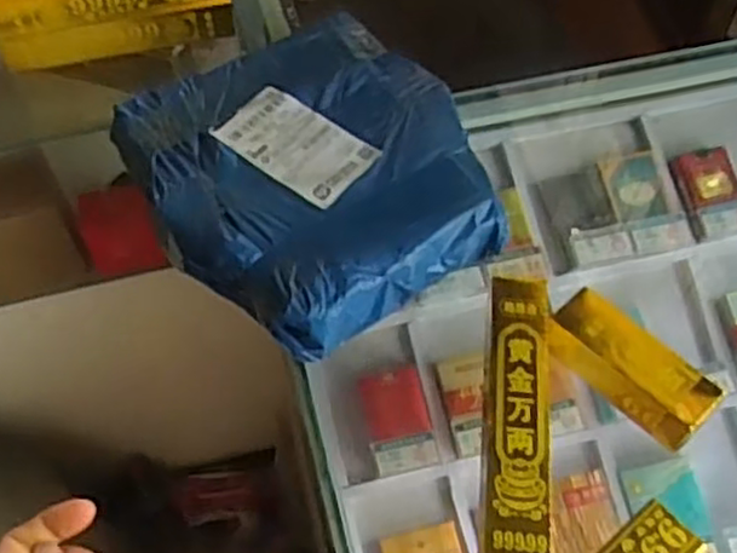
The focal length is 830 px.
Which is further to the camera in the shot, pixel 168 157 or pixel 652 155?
pixel 652 155

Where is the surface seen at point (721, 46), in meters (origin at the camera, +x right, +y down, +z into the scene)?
(0.356, -0.232, 0.856)

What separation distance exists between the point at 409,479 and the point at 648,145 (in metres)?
0.395

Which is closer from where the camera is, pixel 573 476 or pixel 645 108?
pixel 573 476

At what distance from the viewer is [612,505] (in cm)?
72.1

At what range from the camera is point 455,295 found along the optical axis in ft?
2.449

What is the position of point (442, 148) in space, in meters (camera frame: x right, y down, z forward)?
(0.060, -0.104, 0.677)

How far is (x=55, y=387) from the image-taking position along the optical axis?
50.79 inches

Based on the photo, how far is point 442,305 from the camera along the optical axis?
74.8 cm

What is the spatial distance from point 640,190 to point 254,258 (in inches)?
15.26

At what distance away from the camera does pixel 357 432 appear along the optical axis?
2.377 ft

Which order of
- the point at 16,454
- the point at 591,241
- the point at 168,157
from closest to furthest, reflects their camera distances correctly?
the point at 168,157 < the point at 591,241 < the point at 16,454

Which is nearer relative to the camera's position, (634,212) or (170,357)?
(634,212)

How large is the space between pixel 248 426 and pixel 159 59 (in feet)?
2.139

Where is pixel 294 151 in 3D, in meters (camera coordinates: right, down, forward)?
(-0.060, -0.101, 0.674)

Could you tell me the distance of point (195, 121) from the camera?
27.29 inches

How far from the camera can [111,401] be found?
4.399 feet

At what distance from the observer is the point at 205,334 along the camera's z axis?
1383 mm

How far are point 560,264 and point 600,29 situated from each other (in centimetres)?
134.6

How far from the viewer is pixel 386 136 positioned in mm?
683

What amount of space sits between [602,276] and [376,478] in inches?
10.66

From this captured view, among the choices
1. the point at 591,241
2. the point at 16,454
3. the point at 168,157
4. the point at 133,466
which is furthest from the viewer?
the point at 133,466

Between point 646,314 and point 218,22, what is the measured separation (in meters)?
0.499
